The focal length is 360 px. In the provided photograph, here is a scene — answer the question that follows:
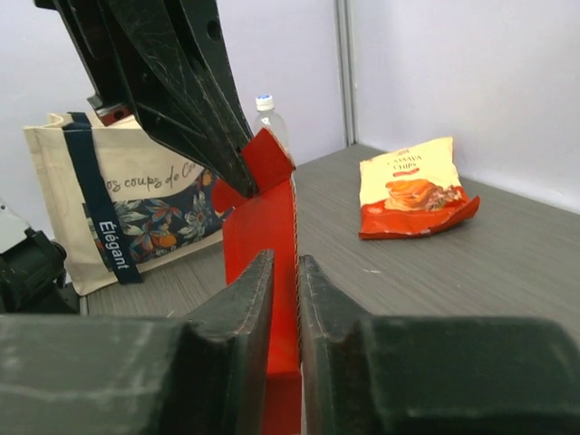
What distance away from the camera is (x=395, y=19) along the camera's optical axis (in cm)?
74.1

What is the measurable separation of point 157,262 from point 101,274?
0.085 metres

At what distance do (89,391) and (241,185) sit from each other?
0.527 ft

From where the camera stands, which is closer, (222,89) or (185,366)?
(185,366)

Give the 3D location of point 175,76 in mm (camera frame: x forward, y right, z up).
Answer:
(160, -53, 64)

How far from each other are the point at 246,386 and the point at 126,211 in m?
0.492

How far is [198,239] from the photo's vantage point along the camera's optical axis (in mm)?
602

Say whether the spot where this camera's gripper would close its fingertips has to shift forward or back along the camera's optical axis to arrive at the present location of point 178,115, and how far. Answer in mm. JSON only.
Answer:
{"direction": "forward", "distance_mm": 38}

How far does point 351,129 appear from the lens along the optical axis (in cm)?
99.1

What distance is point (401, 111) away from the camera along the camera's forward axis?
32.41 inches

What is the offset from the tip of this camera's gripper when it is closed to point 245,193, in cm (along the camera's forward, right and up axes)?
(4.0, -2.2, 3.1)

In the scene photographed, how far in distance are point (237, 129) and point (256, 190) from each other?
0.032m

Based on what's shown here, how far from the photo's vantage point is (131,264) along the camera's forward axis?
1.785ft

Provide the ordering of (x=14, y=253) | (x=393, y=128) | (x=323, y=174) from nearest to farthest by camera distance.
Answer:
1. (x=14, y=253)
2. (x=323, y=174)
3. (x=393, y=128)

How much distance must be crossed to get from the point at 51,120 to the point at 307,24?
0.583 m

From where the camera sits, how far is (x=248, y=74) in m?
0.804

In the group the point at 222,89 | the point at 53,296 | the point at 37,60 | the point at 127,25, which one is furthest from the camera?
the point at 37,60

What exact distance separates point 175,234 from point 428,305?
382 mm

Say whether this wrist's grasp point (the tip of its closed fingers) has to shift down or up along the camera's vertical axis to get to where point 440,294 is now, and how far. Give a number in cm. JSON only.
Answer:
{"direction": "down", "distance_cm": 7.9}

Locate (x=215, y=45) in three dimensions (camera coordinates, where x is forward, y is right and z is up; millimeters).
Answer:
(166, -36, 81)

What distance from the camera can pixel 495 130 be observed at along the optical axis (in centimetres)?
64.4

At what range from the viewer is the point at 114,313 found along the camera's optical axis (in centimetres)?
51.2

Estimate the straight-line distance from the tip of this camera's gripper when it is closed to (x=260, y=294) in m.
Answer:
0.053

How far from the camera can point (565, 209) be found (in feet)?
1.832

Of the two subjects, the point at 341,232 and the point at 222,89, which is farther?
the point at 341,232

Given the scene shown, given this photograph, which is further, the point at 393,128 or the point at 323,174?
the point at 393,128

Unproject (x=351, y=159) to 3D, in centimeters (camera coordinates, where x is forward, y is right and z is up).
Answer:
(87.1, 14.6, 14.3)
